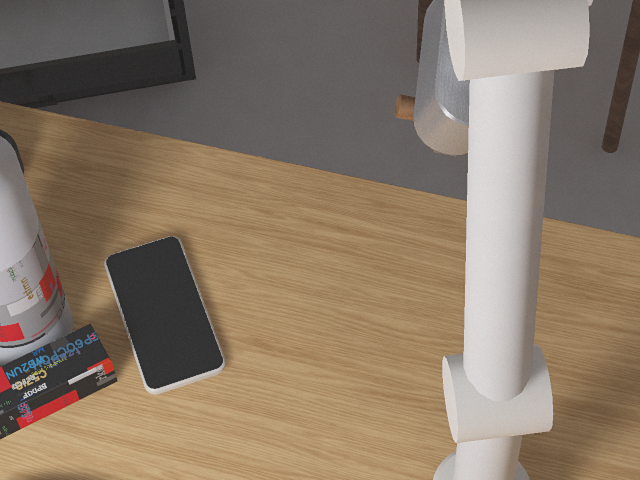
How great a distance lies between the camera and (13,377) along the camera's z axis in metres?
1.19

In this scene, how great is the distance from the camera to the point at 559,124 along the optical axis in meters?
2.48

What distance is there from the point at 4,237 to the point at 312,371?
11.86 inches

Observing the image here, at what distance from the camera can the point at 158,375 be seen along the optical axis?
1.22 m

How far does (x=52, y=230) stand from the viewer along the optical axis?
132.2cm

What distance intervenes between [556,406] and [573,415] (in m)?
0.02

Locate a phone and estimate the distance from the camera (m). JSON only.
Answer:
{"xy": [164, 315], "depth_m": 1.256}

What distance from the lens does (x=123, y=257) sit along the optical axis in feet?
4.24

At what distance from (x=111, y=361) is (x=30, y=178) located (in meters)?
0.25

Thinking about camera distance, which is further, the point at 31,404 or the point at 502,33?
the point at 31,404

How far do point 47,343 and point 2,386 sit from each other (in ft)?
0.19

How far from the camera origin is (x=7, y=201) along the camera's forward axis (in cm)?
106.2

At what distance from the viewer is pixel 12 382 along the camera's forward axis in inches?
46.81

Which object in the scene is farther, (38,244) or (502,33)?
(38,244)

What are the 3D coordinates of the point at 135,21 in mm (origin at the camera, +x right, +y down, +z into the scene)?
(-300, -355, 2279)

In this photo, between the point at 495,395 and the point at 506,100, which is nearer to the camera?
the point at 506,100

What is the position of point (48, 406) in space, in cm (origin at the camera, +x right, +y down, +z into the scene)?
(-23.2, 14.3, 120.1)

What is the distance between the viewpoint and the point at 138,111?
2532mm
